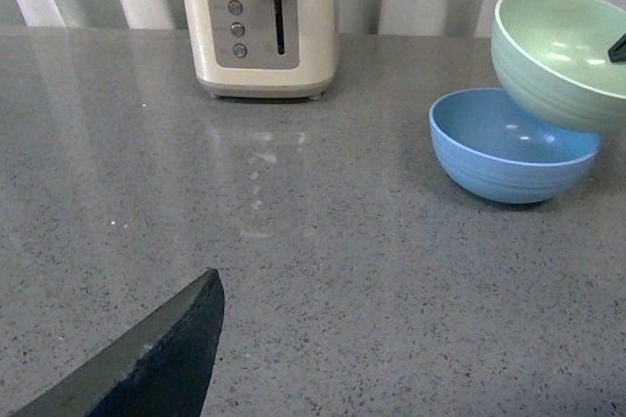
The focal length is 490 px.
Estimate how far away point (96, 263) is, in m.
0.312
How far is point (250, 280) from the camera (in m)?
0.305
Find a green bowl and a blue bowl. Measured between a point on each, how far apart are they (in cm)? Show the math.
Green bowl: pixel (553, 33), depth ≈ 41.3 cm
Blue bowl: pixel (493, 140), depth ≈ 44.4 cm
Offset in the image plane ≈ 9.8 cm
Depth offset = 44.4 - 41.3 = 3.1 cm
Distance = √(offset in the image plane² + depth offset²) = √(9.8² + 3.1²) = 10.3 cm
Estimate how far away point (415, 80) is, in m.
0.604
